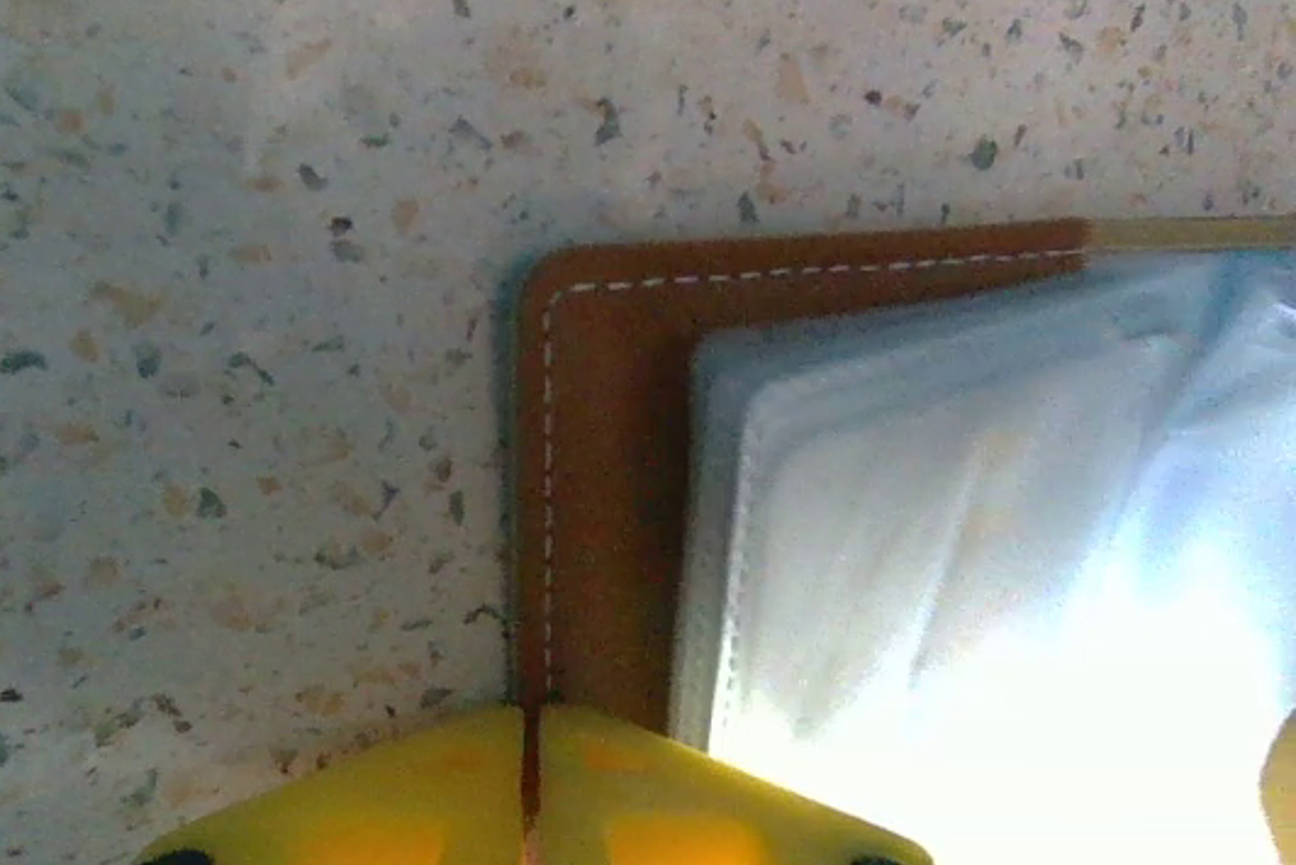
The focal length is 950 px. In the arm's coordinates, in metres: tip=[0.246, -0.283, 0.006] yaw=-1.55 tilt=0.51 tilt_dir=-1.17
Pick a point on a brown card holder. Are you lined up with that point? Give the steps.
Brown card holder: at (617, 315)
Spot straight below the gripper: (525, 748)
Offset right in the image ≈ 0.008 m
Offset up in the image ≈ 0.043 m
Image right, in the arm's axes = (cos(yaw), sin(yaw)) = (cos(-1.55), sin(-1.55)) = (0.021, -1.000)
Image up, in the arm's axes = (-sin(yaw), cos(yaw)) = (1.000, 0.021)
Move = offset right × image right + offset up × image up = 0.008 × (0.021, -1.000) + 0.043 × (1.000, 0.021) = (0.043, -0.007) m
Goal = tip + move = (0.246, -0.283) + (0.043, -0.007) = (0.289, -0.290) m
Distance to move = √(0.043² + (-0.007)²) = 0.044 m
Lined up (within 0.02 m)? 0.044 ≥ 0.02, so no
